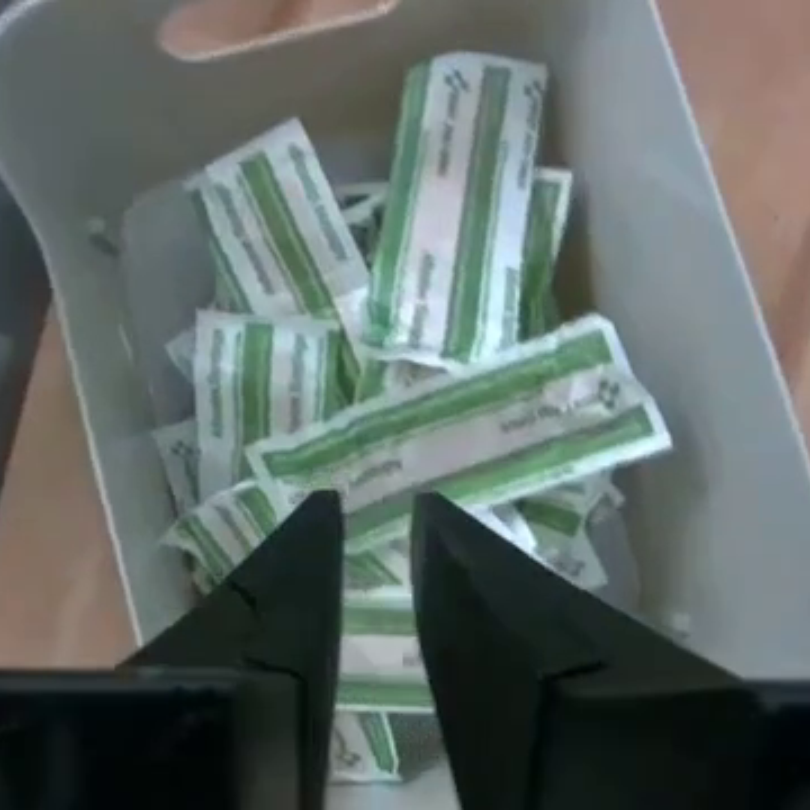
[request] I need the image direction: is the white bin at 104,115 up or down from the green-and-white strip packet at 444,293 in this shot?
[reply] Up
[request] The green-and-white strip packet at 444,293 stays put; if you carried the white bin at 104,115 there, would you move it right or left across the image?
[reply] Right
